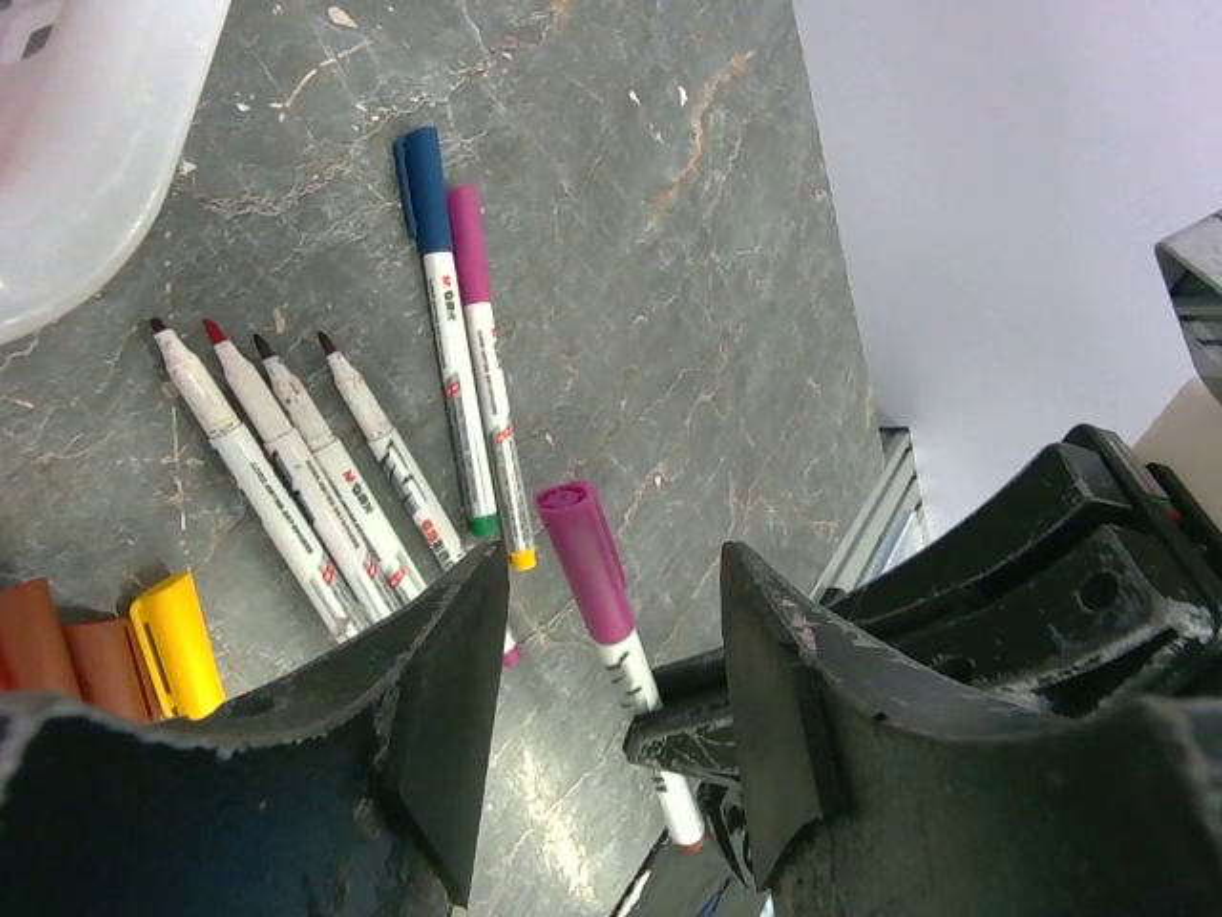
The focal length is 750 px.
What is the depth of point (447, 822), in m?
0.09
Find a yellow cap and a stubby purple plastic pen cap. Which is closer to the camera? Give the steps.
Yellow cap: at (167, 616), depth ≈ 18.0 cm
Stubby purple plastic pen cap: at (569, 507), depth ≈ 14.7 cm
Compare the depths: 14.7 < 18.0
Answer: stubby purple plastic pen cap
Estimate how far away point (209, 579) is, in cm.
19.8
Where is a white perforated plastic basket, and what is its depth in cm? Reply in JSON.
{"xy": [100, 75], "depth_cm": 9.2}
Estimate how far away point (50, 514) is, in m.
0.17
